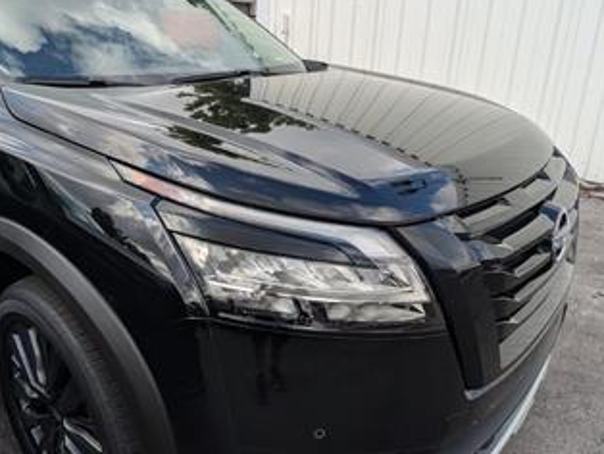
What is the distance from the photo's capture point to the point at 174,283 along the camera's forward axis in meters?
1.13

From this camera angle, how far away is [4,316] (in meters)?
1.55

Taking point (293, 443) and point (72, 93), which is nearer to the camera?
point (293, 443)

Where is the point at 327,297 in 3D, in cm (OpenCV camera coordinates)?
(5, 14, 112)

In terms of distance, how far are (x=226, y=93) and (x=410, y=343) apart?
997mm

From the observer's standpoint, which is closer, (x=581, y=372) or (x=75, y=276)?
(x=75, y=276)

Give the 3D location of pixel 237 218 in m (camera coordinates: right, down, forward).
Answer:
(-0.14, -0.02, 1.13)

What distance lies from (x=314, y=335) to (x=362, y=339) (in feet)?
0.32

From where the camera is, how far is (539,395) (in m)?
2.45

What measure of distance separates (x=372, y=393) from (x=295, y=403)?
0.16 metres

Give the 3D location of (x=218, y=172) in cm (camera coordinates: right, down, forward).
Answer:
(-19, -12, 118)

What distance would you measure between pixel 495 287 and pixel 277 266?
51cm

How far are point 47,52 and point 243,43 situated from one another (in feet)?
3.09

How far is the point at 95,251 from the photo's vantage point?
125cm

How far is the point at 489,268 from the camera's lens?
4.14 feet

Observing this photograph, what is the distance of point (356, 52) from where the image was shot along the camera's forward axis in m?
6.02

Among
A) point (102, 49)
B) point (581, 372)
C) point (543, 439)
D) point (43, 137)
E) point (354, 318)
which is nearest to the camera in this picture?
point (354, 318)

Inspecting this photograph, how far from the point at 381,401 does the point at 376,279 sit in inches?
9.8

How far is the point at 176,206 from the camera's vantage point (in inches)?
45.7

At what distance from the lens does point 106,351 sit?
1.26 metres

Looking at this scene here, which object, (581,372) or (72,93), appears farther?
(581,372)

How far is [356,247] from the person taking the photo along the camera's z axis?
1.14 metres

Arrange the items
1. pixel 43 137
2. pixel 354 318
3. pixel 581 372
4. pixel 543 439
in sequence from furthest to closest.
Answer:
pixel 581 372 > pixel 543 439 > pixel 43 137 > pixel 354 318
